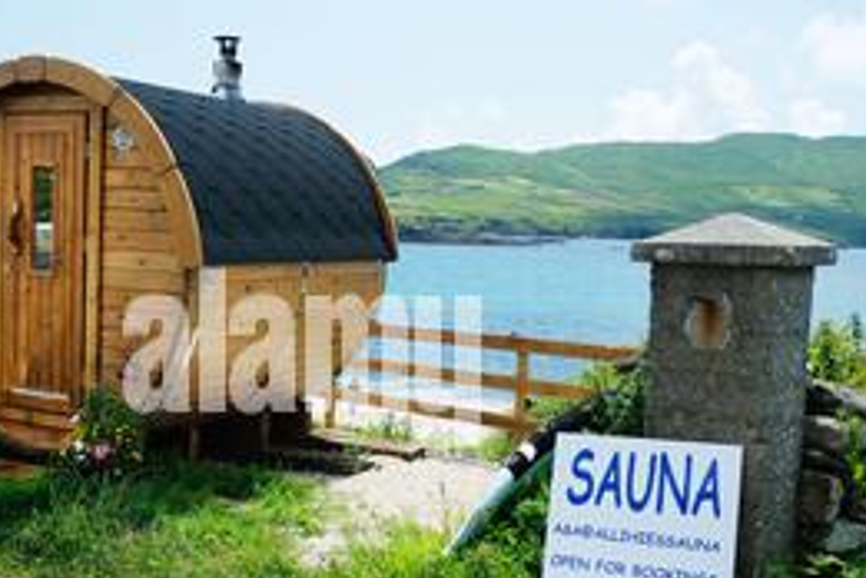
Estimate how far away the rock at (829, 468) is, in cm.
617.6
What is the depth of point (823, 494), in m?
6.117
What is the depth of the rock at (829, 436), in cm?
618.8
